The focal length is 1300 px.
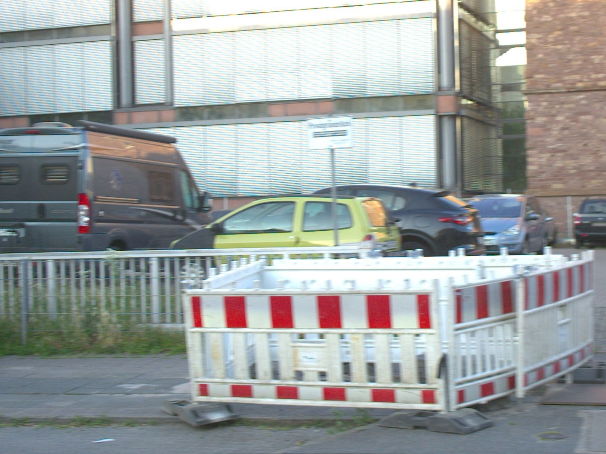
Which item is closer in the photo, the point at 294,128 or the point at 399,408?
the point at 399,408

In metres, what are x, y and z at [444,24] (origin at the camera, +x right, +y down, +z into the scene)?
(5.61, -7.98, 51.28)

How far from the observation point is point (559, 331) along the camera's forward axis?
10.5 m

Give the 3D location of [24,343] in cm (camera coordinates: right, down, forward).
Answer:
(-324, 135, 1511)

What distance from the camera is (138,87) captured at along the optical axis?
183ft

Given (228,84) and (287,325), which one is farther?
(228,84)

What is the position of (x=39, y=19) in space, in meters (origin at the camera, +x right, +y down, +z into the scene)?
(-11.52, -9.04, 56.78)

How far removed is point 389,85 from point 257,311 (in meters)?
42.2

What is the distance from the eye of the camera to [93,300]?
48.9ft

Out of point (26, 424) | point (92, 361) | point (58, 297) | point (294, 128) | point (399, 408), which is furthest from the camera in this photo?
point (294, 128)

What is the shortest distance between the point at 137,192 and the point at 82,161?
3.92ft

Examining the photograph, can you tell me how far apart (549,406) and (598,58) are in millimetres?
40698

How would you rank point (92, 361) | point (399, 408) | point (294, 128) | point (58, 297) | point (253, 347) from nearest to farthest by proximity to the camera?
point (399, 408) → point (253, 347) → point (92, 361) → point (58, 297) → point (294, 128)

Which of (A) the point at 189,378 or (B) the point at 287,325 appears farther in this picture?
(A) the point at 189,378

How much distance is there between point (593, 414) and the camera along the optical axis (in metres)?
10.1

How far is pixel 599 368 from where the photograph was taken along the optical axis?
462 inches

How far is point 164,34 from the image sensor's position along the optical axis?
55.8 m

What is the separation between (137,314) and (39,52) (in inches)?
1725

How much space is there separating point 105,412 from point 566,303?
401cm

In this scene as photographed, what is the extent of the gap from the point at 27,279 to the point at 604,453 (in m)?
8.76

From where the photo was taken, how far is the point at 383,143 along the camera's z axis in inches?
2037

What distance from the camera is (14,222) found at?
20.0m

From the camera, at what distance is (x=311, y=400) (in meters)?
9.91
